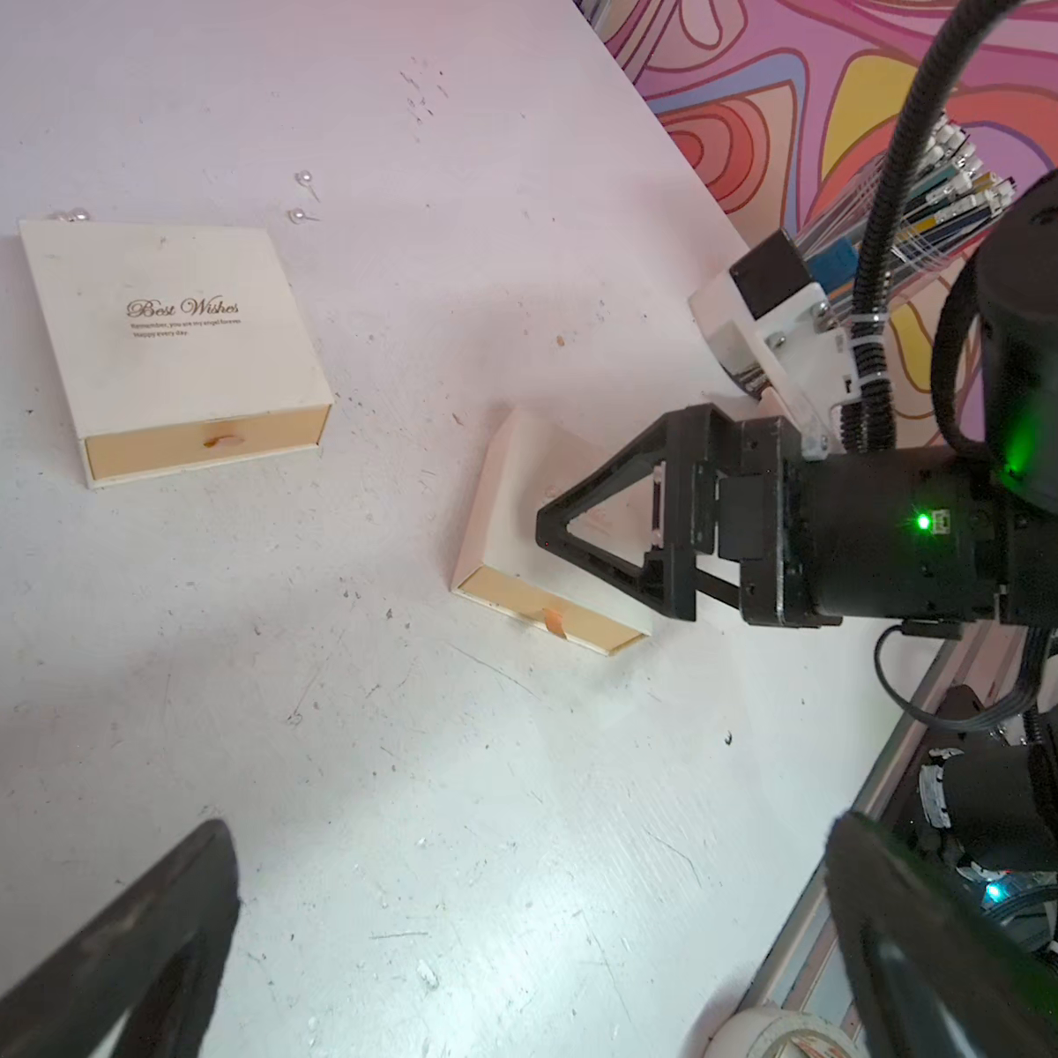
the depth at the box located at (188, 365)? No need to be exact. 0.23m
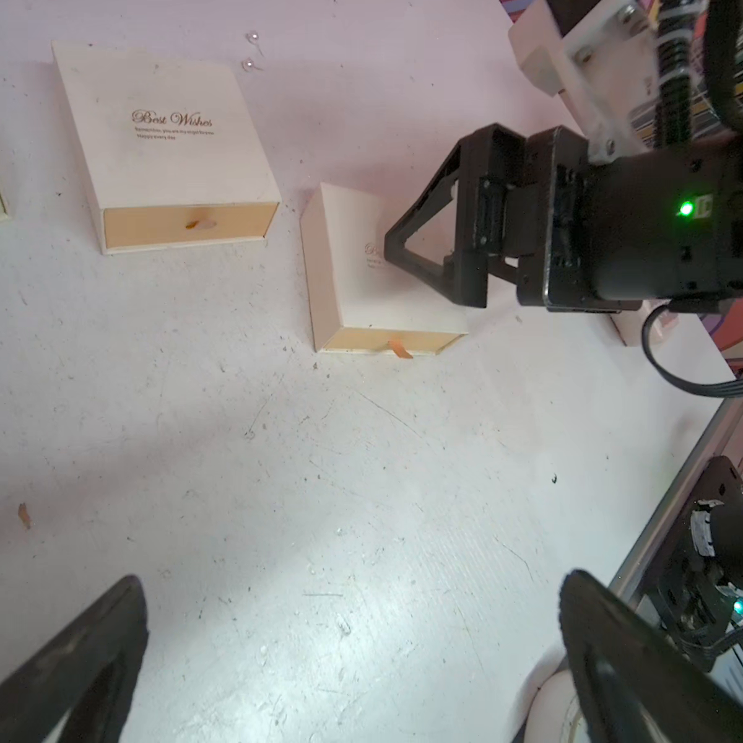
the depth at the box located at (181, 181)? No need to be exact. 0.21m
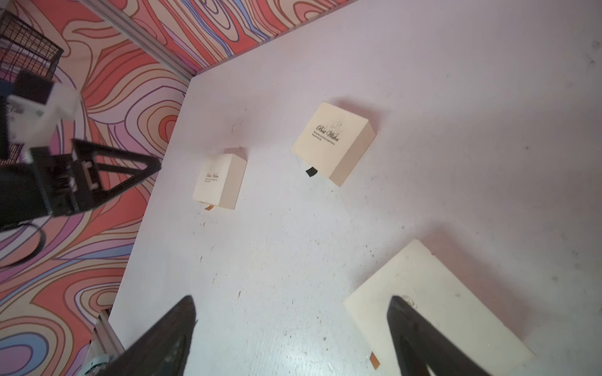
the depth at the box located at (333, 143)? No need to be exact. 0.27m
